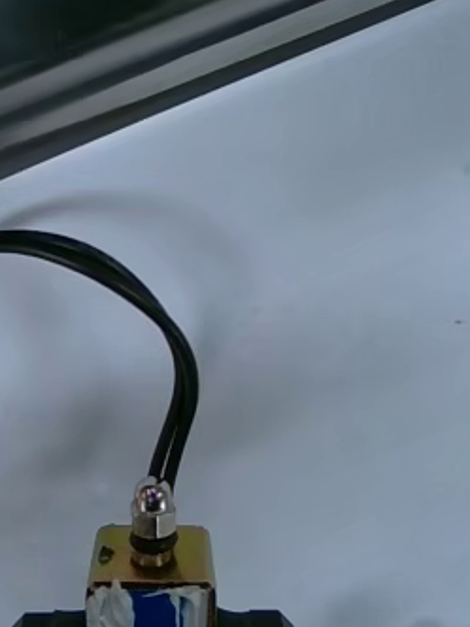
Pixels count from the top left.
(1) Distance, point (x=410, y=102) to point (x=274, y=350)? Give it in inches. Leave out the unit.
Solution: 1.6
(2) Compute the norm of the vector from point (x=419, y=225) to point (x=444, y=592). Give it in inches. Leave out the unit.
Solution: 2.9
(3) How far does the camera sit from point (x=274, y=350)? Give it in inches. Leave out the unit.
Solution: 4.5
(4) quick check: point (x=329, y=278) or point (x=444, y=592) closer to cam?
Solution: point (x=329, y=278)
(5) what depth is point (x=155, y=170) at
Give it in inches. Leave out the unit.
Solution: 3.9
